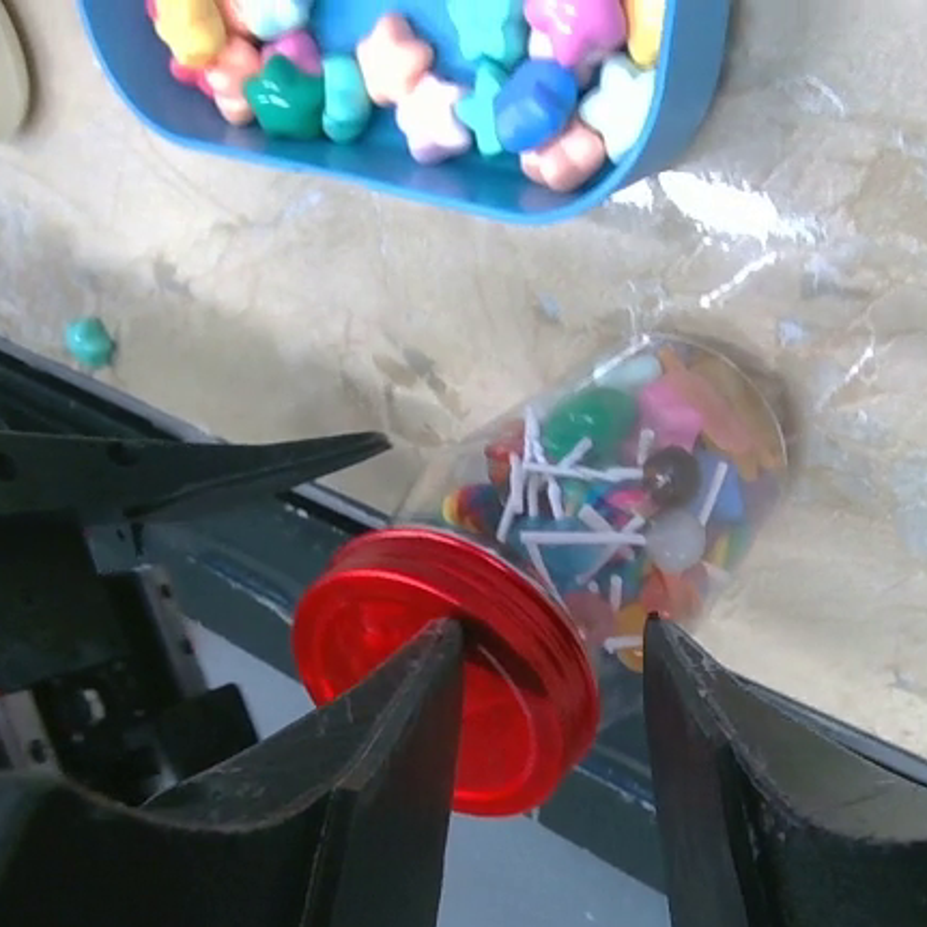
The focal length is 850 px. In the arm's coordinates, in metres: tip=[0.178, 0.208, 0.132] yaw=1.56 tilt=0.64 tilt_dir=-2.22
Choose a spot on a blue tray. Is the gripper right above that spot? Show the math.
Blue tray: pixel (476, 183)
Where the gripper would land: (560, 620)
Error right in the image: about -0.079 m
Error up in the image: about 0.059 m
Image right, in the arm's axes = (cos(yaw), sin(yaw)) = (cos(1.56), sin(1.56)) = (0.011, 1.000)
Image up, in the arm's axes = (-sin(yaw), cos(yaw)) = (-1.000, 0.011)
Move = error right * image right + error up * image up = -0.079 * (0.011, 1.000) + 0.059 * (-1.000, 0.011) = (-0.060, -0.078) m
Target = tip + move = (0.178, 0.208) + (-0.060, -0.078) = (0.118, 0.130) m
Distance to move = sqrt((-0.060)^2 + (-0.078)^2) = 0.098 m
Lined up (within 0.02 m)? 0.098 >= 0.02, so no
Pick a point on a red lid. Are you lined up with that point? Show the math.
Red lid: pixel (398, 579)
Where the gripper would land: (560, 620)
Error right in the image: about -0.026 m
Error up in the image: about 0.008 m
Image right, in the arm's axes = (cos(yaw), sin(yaw)) = (cos(1.56), sin(1.56)) = (0.011, 1.000)
Image up, in the arm's axes = (-sin(yaw), cos(yaw)) = (-1.000, 0.011)
Move = error right * image right + error up * image up = -0.026 * (0.011, 1.000) + 0.008 * (-1.000, 0.011) = (-0.008, -0.026) m
Target = tip + move = (0.178, 0.208) + (-0.008, -0.026) = (0.170, 0.182) m
Distance to move = sqrt((-0.008)^2 + (-0.026)^2) = 0.027 m
Lined up (within 0.02 m)? 0.027 >= 0.02, so no
